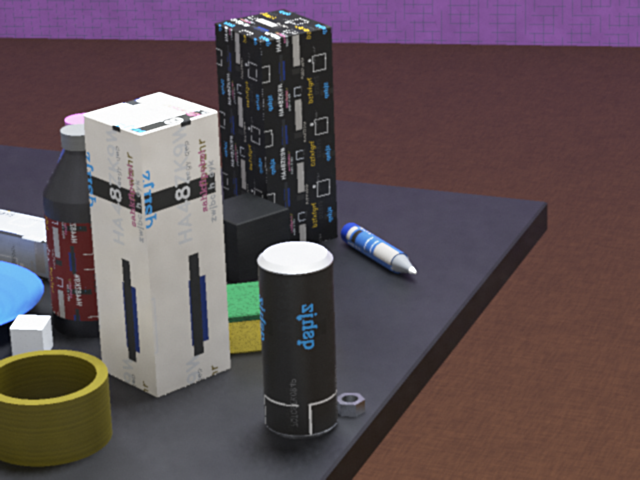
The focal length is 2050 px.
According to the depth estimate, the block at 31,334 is 5.2 feet from the camera.
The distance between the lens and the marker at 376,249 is 5.8 feet.
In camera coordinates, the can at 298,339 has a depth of 4.7 feet.
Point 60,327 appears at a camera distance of 5.4 feet.
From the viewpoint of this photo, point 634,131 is 14.0 feet away.
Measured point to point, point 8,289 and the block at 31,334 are 0.4 feet apart.
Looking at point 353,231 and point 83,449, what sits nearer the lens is point 83,449.
